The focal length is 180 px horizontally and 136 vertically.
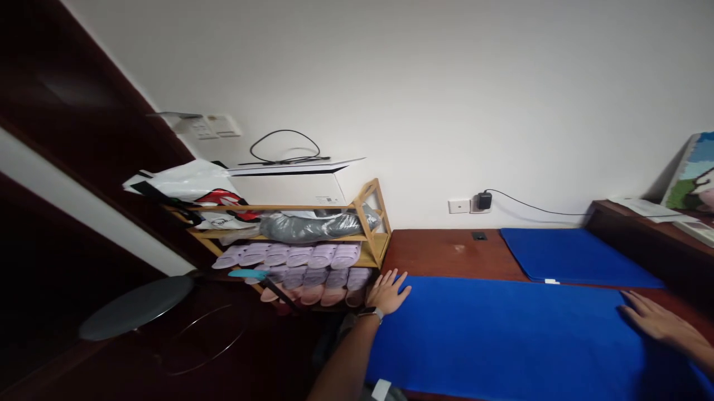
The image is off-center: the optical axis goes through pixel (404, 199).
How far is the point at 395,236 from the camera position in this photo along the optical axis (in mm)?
831

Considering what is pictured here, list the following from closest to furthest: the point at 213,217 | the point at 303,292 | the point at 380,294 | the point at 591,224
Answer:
the point at 380,294 → the point at 213,217 → the point at 591,224 → the point at 303,292

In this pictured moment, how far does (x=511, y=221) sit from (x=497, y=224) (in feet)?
0.20

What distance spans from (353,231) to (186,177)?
0.53 metres

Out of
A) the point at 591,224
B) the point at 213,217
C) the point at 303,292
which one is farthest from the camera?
the point at 303,292

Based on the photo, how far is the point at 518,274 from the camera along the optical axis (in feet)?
1.90

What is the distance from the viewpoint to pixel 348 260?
68.5cm

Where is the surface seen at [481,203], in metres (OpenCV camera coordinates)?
(0.296, 0.021, 0.693)

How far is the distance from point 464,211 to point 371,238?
423 millimetres

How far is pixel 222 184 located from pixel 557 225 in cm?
127.7

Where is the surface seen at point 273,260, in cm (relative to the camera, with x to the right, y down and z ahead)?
(-53.6, 33.2, 72.9)

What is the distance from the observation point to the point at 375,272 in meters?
0.82

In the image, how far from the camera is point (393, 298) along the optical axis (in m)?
0.51

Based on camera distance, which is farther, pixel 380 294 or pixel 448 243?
pixel 448 243

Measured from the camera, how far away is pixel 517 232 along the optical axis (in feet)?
2.59

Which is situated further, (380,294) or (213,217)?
(213,217)

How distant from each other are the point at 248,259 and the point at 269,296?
0.38 metres

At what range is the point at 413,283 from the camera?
56.7 cm

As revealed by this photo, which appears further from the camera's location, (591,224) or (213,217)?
(591,224)

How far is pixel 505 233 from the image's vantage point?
789mm

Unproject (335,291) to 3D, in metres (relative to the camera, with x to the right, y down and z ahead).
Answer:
(-0.341, 0.608, 0.886)

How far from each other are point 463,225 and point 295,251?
2.438 feet

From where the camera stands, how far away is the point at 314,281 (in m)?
0.84
